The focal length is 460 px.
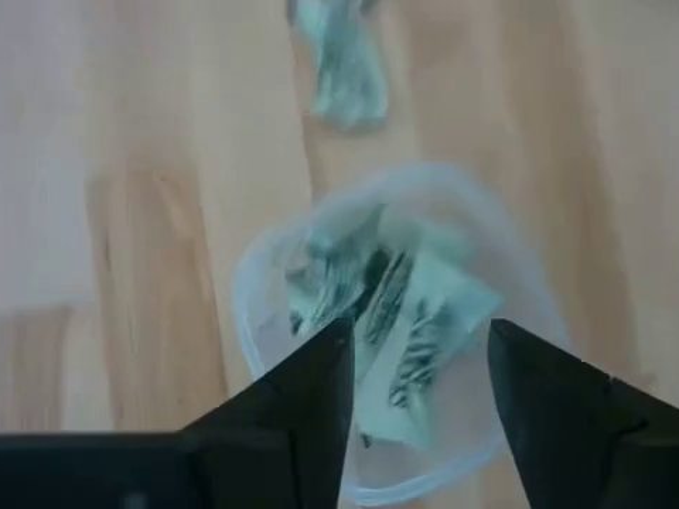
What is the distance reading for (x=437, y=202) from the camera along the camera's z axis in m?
0.186

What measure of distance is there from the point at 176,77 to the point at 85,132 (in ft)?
0.136

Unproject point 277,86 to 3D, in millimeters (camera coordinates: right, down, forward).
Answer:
(-25, -69, 191)

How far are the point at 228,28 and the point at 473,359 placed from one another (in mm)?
169

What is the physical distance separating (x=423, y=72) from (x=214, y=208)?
10.3cm

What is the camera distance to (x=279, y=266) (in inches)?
7.24

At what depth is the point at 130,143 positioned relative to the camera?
0.189 m

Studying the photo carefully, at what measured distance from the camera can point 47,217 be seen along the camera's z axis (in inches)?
7.34

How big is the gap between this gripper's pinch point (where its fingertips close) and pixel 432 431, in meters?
0.086

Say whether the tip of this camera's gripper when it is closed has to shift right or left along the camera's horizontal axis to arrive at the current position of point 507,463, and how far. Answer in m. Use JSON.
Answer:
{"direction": "right", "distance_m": 0.047}

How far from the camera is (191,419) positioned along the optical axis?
0.587 feet

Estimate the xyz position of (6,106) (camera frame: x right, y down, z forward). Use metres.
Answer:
(-0.129, -0.058, 0.191)

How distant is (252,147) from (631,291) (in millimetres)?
169

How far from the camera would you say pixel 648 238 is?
0.185 meters

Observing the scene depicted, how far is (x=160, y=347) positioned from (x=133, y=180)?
0.217ft

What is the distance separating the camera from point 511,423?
8.9 centimetres

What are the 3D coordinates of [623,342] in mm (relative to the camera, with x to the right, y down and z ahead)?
(119, 37, 181)

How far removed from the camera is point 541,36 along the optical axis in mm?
194

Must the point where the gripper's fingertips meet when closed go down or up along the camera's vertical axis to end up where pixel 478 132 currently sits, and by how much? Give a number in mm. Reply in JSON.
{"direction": "up", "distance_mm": 72}

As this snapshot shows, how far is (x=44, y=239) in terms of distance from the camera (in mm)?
186

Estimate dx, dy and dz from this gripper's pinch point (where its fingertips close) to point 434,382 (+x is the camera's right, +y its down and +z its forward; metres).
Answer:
(0.018, 0.031, 0.070)

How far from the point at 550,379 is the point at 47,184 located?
7.61 inches
